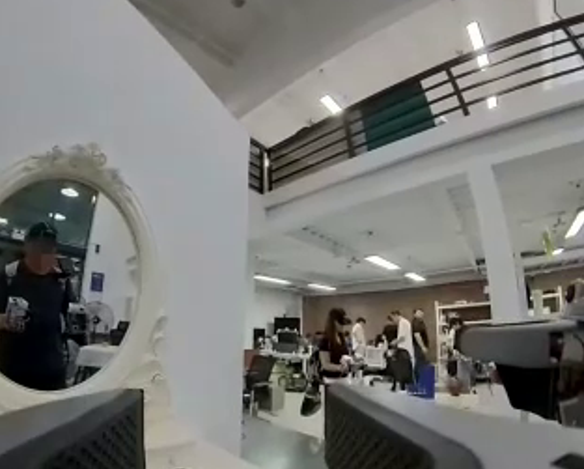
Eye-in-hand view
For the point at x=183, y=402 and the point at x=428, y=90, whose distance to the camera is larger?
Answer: the point at x=428, y=90
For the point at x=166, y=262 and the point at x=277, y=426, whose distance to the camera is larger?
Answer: the point at x=277, y=426
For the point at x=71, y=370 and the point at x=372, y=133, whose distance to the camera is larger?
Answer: the point at x=372, y=133
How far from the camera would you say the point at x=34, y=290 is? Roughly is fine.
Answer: 513 millimetres
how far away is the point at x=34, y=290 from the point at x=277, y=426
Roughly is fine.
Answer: 3685 millimetres
